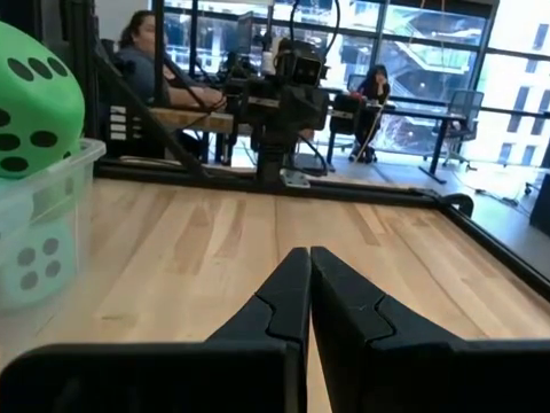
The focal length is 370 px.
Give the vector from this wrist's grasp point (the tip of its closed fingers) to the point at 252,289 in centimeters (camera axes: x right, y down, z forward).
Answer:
(-3.8, 7.8, 32.5)

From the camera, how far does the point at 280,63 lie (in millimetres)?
596

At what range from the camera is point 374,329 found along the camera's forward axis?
2.41 inches

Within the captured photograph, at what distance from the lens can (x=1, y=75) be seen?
9.08 inches

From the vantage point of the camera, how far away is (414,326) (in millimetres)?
62

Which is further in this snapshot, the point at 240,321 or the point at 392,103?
the point at 392,103

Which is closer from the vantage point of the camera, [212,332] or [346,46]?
[212,332]

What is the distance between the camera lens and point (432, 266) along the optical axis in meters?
0.537

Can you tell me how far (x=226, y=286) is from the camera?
0.434m

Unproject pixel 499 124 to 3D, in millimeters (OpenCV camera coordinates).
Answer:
(2903, -1060, 4755)

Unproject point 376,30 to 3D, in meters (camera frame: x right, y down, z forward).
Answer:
(1.259, -2.179, 4.579)

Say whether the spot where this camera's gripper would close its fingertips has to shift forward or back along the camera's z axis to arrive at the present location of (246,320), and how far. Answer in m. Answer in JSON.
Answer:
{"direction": "back", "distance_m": 0.044}

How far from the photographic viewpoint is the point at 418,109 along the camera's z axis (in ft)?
15.810

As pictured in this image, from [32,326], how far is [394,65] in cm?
507.4

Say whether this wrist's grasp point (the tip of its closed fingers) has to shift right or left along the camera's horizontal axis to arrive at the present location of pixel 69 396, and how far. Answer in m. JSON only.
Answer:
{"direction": "left", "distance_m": 0.031}

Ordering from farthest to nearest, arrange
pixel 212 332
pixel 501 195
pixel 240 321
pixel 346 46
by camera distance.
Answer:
pixel 346 46
pixel 501 195
pixel 212 332
pixel 240 321

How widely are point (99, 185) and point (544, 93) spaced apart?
5553 millimetres

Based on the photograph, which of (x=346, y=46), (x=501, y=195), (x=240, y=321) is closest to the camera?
(x=240, y=321)

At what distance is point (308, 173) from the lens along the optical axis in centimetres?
87.4

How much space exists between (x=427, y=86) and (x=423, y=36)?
24.17 inches

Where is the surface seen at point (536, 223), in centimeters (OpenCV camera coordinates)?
(240.4, 15.3, 336.2)

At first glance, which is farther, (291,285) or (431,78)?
(431,78)

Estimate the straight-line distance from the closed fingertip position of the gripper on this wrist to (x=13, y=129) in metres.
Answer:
0.243

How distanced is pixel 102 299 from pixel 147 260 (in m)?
0.088

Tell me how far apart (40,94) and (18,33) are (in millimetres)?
57

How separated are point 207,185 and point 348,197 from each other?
29.1 centimetres

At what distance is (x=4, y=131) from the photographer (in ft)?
0.811
